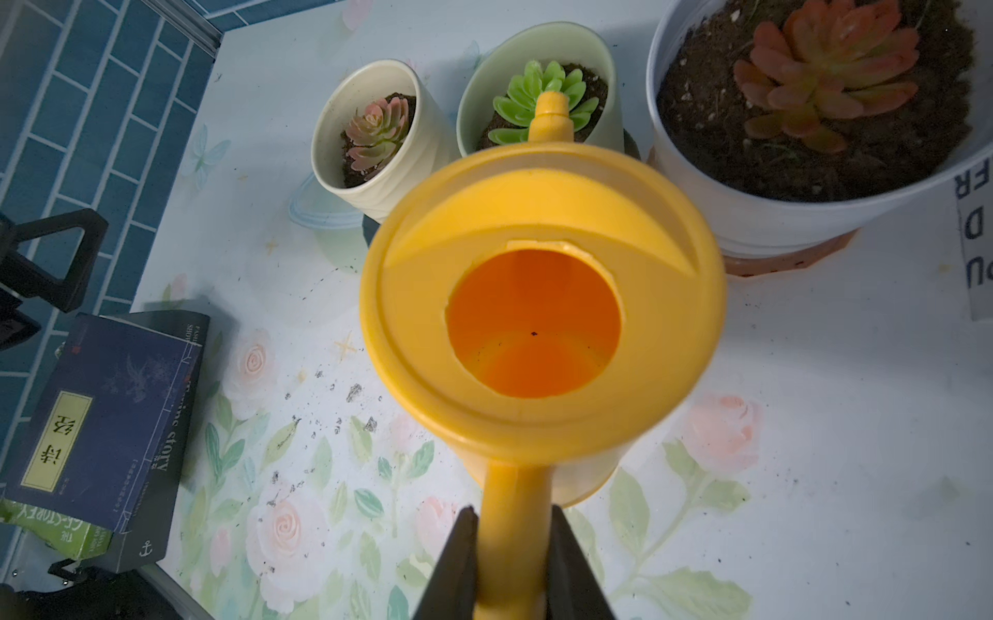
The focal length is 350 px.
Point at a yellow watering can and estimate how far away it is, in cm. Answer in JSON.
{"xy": [512, 263], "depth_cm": 10.1}
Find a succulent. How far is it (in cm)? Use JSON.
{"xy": [818, 72], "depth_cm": 14.6}
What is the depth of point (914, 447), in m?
0.194
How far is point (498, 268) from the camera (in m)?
0.100
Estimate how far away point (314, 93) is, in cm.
48.1
